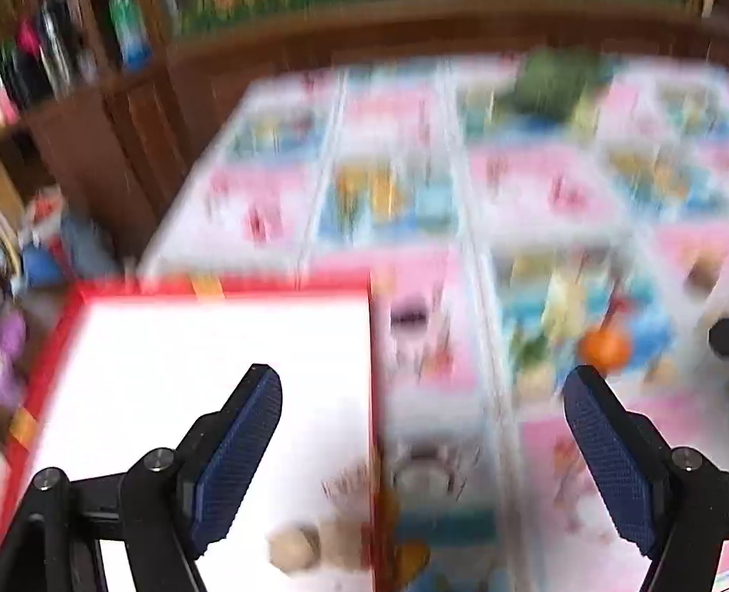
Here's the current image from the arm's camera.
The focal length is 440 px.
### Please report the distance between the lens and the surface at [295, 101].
0.570 m

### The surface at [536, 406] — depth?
0.243 m

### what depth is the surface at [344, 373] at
0.277 m

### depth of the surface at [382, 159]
0.448 m

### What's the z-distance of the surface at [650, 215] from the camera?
0.326 m

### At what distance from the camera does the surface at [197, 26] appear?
1.157 m

